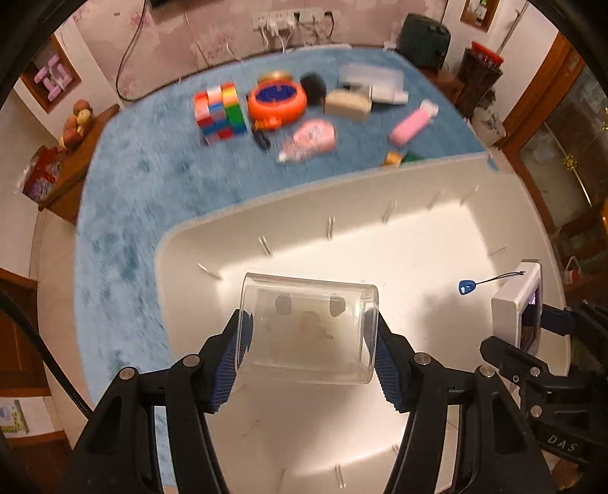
How much farther point (x=279, y=243) is than point (x=228, y=424) from the camera: 6.7 cm.
Between point (x=307, y=238) and point (x=323, y=379), the one that comes first in depth is point (x=323, y=379).
The distance of point (x=323, y=379) from point (x=307, y=238) is about 13.3 cm.
Point (x=281, y=324) has a depth from the camera of 10.2 cm.
The Euclidean distance from point (x=452, y=241) to point (x=228, y=424) measures 26.9 cm.
The depth of point (x=349, y=348) is 9.7 cm.
From the look of it, point (x=452, y=241) is 21.5 cm from the camera.
